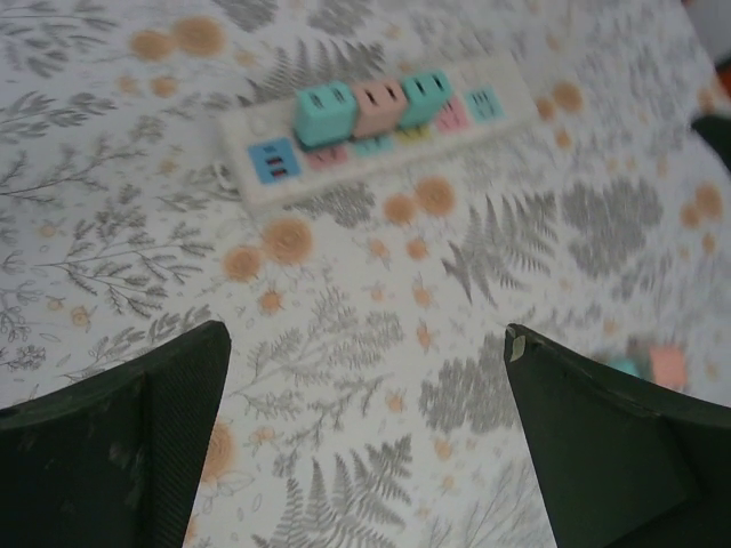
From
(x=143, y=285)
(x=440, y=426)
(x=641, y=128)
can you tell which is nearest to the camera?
(x=143, y=285)

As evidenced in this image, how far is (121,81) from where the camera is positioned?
358 millimetres

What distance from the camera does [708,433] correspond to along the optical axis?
0.060 m

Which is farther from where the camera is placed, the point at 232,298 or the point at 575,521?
the point at 232,298

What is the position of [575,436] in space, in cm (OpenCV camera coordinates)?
(4.7, 3.5, 9.7)

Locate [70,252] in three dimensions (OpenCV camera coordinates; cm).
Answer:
(-21.3, -1.6, 32.5)

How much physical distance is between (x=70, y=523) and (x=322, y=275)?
308 millimetres

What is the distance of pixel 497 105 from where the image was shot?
0.427 m

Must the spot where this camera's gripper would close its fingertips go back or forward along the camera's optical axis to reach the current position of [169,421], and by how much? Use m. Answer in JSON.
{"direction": "back", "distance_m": 0.044}

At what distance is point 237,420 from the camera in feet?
1.106

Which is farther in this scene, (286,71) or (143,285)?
(286,71)

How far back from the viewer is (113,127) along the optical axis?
350mm

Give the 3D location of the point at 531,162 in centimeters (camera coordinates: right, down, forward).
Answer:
(17.8, -11.7, 46.5)

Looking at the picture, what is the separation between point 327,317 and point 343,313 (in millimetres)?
14

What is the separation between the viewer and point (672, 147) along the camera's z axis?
533 millimetres

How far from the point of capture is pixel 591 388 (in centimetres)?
9.0

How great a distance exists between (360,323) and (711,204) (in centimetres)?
46.7

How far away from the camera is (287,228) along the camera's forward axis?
1.234 feet

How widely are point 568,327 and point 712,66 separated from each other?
44.0 centimetres

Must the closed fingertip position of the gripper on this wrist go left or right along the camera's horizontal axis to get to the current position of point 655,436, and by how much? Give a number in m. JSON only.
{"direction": "right", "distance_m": 0.045}

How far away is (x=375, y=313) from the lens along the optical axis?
1.263ft

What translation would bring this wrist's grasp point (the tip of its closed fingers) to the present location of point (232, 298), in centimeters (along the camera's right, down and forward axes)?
(-10.3, 0.0, 20.3)

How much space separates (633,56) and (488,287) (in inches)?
14.67

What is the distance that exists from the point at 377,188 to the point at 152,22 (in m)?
0.237

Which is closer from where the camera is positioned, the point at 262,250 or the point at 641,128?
the point at 262,250

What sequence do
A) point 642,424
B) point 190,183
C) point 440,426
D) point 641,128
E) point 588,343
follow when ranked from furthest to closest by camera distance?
point 641,128, point 588,343, point 440,426, point 190,183, point 642,424

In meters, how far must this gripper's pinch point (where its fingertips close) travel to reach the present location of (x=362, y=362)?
0.231
